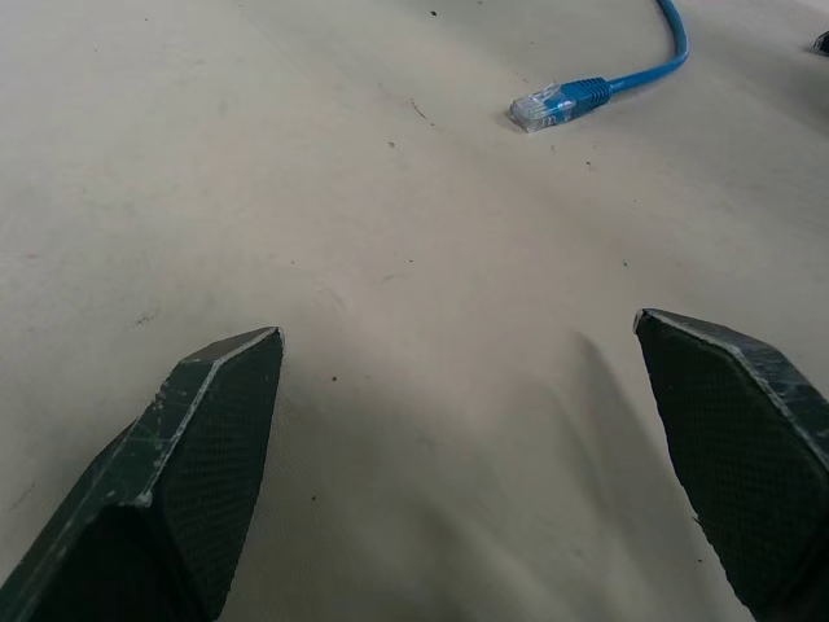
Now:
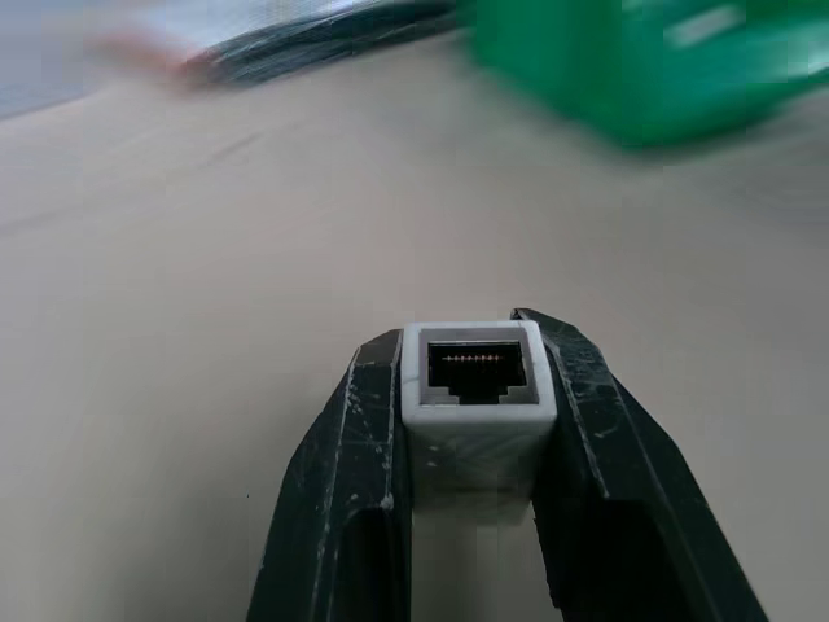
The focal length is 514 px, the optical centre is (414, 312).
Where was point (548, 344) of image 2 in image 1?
on the gripper
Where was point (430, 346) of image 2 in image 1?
moved
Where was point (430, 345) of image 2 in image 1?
moved
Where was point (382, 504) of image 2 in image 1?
on the gripper
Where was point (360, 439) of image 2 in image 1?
on the gripper
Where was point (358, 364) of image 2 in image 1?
on the gripper
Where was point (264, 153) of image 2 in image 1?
out of view
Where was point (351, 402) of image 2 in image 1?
on the gripper
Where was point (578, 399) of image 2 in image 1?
on the gripper
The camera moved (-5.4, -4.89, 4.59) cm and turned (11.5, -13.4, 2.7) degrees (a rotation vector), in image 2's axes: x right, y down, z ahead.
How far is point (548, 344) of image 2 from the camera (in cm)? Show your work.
Match in image 1: it moves with the camera, so can't triangulate
Estimated depth: about 7.7 cm
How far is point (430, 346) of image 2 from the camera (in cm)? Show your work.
Match in image 1: it moved, so can't triangulate
Estimated depth: about 7.5 cm
